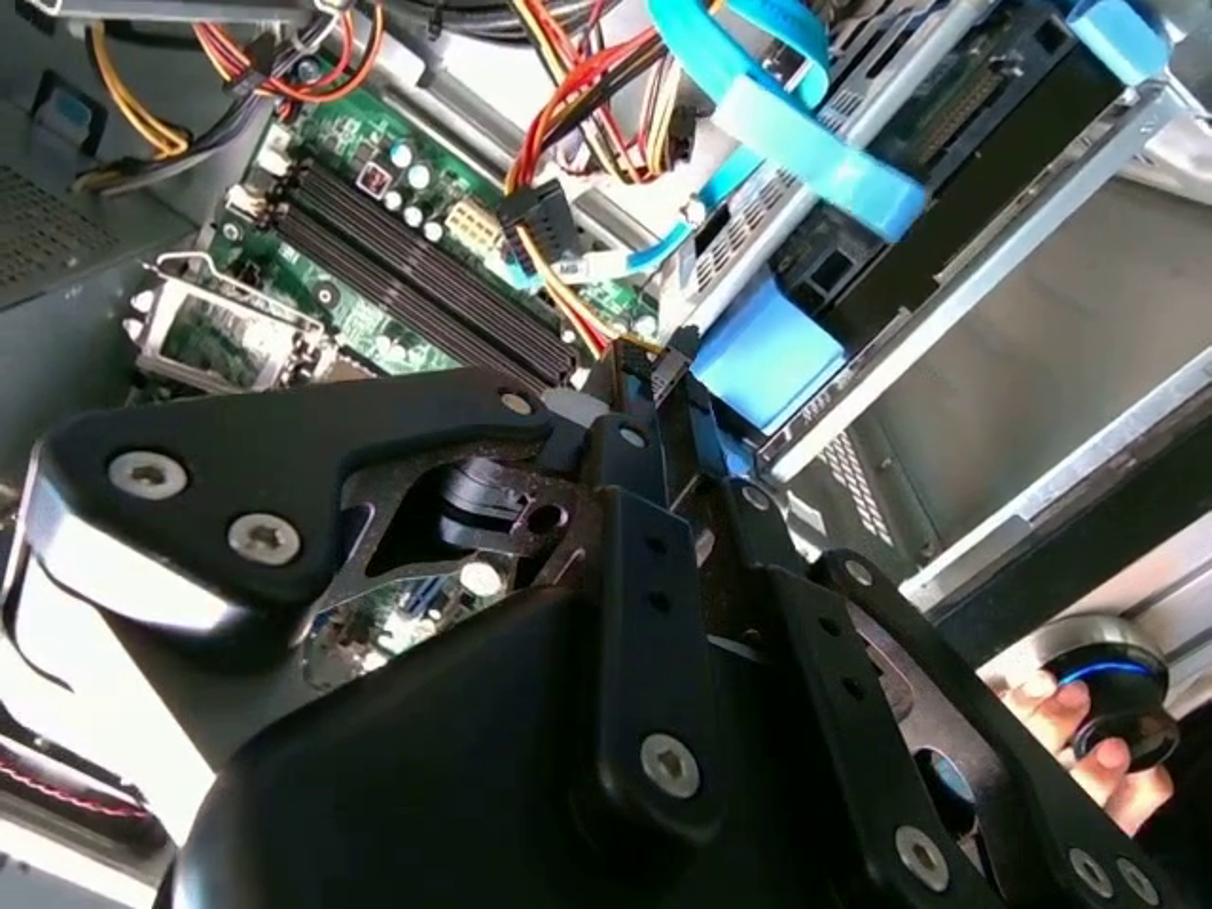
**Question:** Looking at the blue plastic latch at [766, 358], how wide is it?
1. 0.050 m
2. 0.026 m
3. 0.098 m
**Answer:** 2.

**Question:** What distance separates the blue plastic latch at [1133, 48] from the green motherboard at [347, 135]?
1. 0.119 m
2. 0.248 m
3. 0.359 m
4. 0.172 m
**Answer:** 2.

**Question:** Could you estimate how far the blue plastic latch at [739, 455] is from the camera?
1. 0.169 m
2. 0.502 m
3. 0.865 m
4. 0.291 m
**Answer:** 1.

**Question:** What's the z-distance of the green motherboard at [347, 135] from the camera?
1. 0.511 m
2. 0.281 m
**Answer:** 2.

